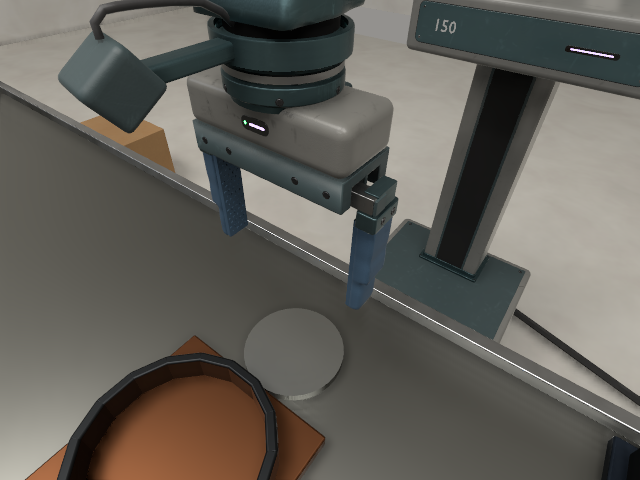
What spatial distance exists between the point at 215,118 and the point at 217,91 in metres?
0.02

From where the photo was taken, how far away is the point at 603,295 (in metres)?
1.44

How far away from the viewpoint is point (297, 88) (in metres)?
0.18

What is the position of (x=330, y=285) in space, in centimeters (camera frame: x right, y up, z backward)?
(1.1, -4.9, -41.8)

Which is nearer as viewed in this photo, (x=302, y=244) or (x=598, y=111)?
(x=302, y=244)

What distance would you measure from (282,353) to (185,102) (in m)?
2.69

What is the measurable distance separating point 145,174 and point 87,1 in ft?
14.97

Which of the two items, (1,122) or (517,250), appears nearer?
(1,122)

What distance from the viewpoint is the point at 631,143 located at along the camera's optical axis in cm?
234.1

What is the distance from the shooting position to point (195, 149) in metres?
2.18

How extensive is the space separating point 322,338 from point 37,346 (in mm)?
262

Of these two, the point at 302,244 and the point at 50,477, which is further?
the point at 302,244

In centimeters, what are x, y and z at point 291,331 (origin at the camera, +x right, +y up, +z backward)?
(-2.7, -8.6, -36.4)

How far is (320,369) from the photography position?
33.5cm

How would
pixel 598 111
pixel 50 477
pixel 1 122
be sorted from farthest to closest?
pixel 598 111
pixel 1 122
pixel 50 477

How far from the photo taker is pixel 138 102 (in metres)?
0.14

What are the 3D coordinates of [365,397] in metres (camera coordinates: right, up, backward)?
(0.038, -0.133, -0.326)

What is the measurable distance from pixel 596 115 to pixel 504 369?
118.98 inches

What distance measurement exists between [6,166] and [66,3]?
4.36 meters

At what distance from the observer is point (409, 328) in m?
0.38

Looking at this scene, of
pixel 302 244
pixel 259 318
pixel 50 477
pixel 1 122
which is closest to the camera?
pixel 50 477

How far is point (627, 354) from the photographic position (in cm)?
125.4

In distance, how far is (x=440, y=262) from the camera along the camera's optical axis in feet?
3.88
